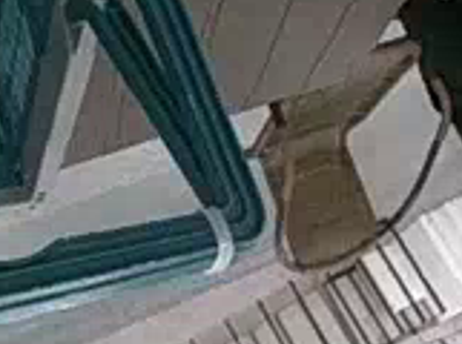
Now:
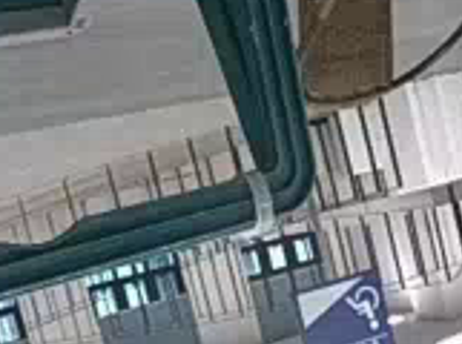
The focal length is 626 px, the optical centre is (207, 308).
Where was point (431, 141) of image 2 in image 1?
[461, 260]
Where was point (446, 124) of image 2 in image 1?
out of view
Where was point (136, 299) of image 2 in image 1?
out of view
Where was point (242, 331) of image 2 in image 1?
out of view
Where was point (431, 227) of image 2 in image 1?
out of view
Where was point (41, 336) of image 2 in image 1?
out of view
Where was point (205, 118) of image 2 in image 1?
[237, 296]
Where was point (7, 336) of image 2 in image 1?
out of view
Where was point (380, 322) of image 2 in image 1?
out of view
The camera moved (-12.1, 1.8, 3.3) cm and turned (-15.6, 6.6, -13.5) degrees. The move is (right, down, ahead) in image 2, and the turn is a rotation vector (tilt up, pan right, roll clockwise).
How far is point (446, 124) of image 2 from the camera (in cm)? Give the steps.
Same point in image 1: out of view, so can't triangulate
Estimated depth ≈ 509.3 cm
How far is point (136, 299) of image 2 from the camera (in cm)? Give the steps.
Same point in image 1: out of view, so can't triangulate
Estimated depth ≈ 743.9 cm
